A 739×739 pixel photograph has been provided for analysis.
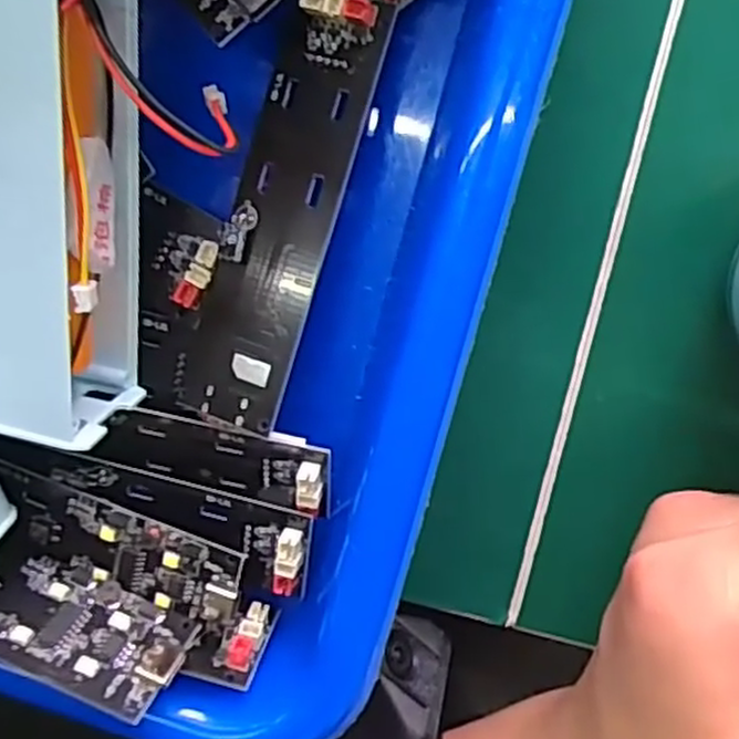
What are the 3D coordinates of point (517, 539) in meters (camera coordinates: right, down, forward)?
(0.041, 0.046, 0.222)

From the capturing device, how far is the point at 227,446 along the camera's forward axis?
0.590 ft

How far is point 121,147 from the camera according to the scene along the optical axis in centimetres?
15.9

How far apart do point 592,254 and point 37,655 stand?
0.157 meters

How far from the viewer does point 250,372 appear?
16.9cm

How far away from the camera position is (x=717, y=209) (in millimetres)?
198

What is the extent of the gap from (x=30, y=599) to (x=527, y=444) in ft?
0.407

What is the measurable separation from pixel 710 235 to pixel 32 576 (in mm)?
181

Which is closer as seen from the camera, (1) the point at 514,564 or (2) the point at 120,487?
(2) the point at 120,487

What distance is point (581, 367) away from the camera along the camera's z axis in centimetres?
21.0

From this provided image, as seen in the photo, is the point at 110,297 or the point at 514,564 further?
the point at 514,564

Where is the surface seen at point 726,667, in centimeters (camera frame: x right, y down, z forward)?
(6.5, 5.4, 14.5)

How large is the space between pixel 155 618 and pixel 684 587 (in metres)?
0.111

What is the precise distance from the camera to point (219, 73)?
6.32 inches

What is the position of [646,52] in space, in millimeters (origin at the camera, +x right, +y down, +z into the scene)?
(69, -79, 192)

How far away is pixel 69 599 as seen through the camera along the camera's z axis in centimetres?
18.3

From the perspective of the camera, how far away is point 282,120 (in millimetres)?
168

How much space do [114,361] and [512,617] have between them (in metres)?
0.128

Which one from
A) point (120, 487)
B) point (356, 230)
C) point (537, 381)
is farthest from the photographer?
point (537, 381)

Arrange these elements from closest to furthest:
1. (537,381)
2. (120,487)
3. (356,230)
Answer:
(356,230), (120,487), (537,381)

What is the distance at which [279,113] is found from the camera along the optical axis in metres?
0.168
